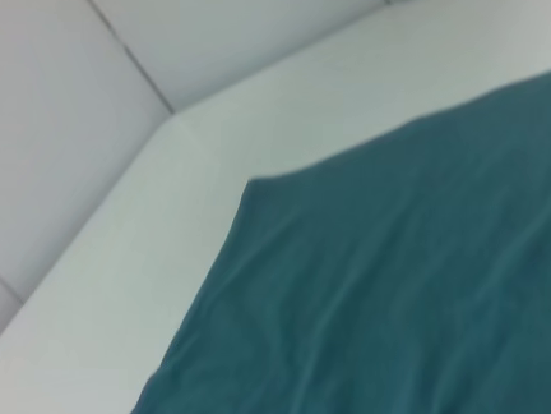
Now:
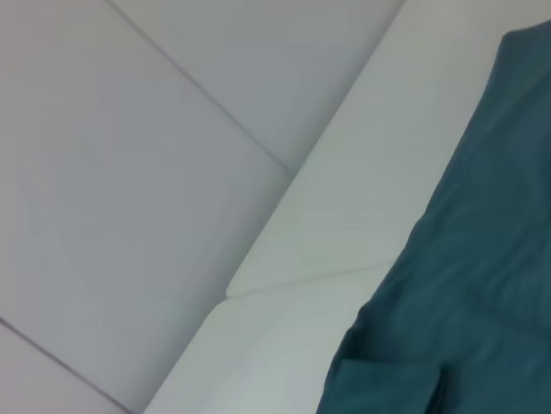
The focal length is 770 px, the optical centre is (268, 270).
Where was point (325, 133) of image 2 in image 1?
[63, 258]
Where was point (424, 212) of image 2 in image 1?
[160, 363]
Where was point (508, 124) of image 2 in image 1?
[251, 274]
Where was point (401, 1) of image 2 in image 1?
[152, 131]
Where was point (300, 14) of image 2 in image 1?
[42, 130]
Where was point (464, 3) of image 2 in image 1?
[213, 142]
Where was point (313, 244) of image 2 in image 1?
[33, 390]
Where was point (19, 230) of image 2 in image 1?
out of view
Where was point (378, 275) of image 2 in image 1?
out of view
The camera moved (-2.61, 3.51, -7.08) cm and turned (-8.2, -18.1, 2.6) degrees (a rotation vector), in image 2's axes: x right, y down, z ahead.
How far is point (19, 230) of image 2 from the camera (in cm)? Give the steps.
In image 1: out of view, so can't triangulate
Depth: about 88.2 cm
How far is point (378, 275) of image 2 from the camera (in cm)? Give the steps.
In image 1: out of view, so can't triangulate
Depth: about 66.2 cm
